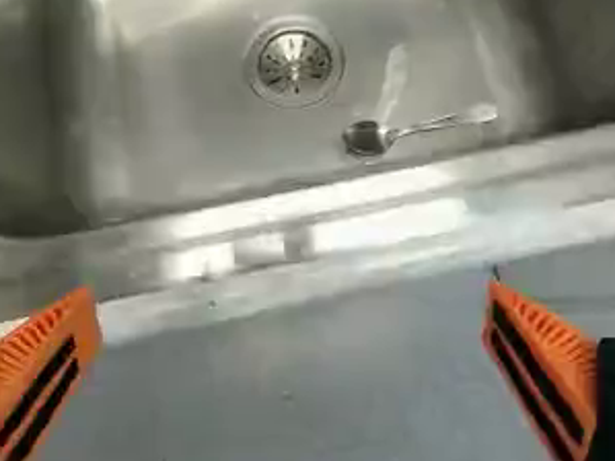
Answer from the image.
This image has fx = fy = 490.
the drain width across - 4 inches
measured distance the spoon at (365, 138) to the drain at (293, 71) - 4 inches
